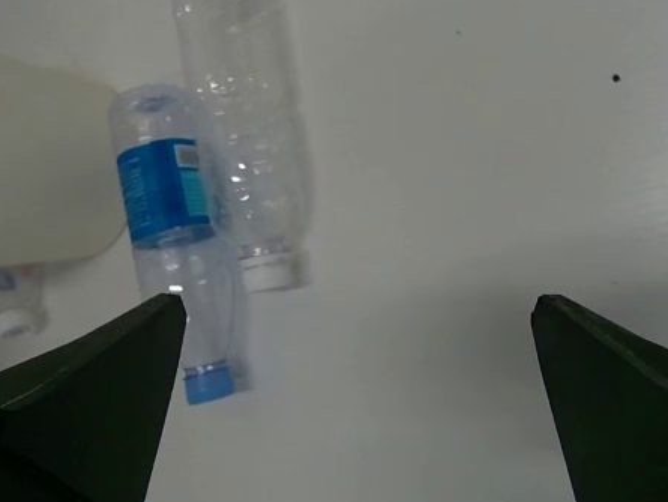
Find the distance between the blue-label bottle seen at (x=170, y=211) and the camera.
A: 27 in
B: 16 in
B
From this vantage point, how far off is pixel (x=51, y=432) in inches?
4 in
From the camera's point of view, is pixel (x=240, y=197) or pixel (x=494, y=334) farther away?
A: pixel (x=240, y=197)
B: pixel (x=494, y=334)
A
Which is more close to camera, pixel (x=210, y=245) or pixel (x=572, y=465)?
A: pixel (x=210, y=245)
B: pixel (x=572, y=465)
B
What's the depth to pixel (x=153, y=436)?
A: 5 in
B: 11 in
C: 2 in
A
